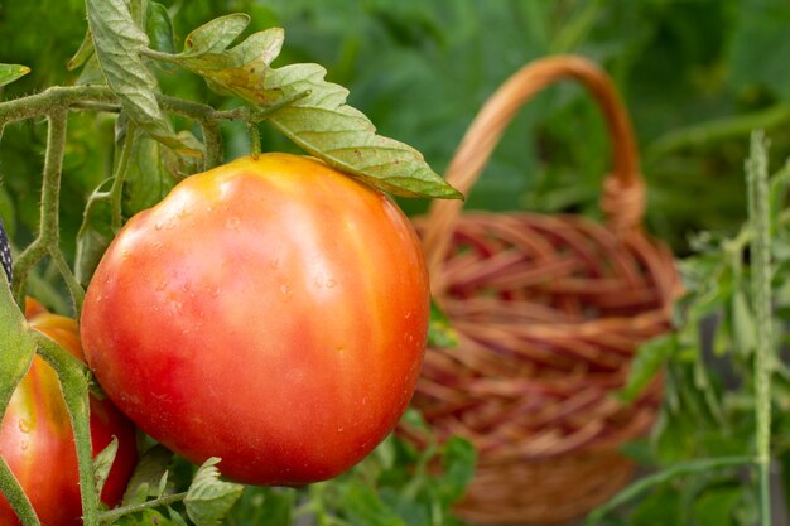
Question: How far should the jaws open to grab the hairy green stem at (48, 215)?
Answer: 0.5 centimeters

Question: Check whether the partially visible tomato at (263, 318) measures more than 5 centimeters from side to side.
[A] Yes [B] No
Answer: [A]

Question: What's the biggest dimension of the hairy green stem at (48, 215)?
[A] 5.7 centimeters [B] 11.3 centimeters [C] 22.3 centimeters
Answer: [A]

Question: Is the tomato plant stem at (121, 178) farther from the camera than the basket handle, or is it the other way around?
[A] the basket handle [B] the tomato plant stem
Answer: [A]

